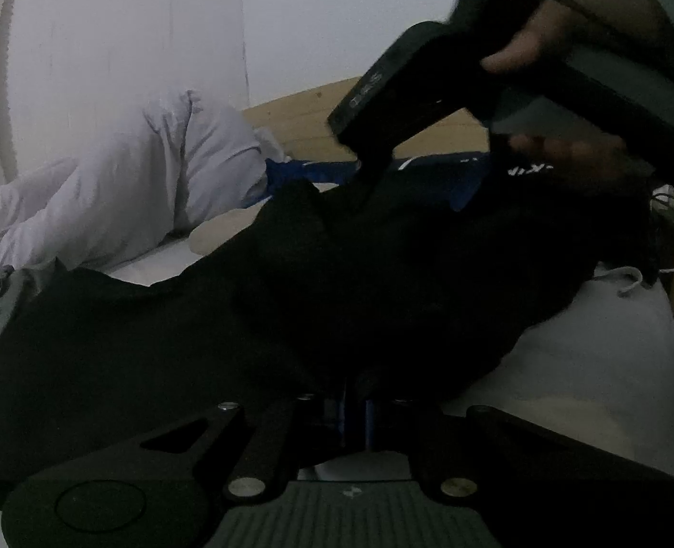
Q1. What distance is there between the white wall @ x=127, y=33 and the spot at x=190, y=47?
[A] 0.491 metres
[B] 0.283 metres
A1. B

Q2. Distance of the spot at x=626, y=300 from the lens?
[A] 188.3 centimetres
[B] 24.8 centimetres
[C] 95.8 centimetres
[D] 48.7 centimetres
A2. B

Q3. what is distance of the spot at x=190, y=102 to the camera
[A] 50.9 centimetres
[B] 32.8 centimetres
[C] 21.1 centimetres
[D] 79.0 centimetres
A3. D

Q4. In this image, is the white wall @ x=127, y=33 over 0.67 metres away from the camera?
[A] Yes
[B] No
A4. A

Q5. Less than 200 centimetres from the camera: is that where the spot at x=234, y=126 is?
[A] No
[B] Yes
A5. B

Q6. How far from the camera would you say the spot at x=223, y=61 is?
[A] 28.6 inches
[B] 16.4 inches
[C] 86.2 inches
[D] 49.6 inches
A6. D

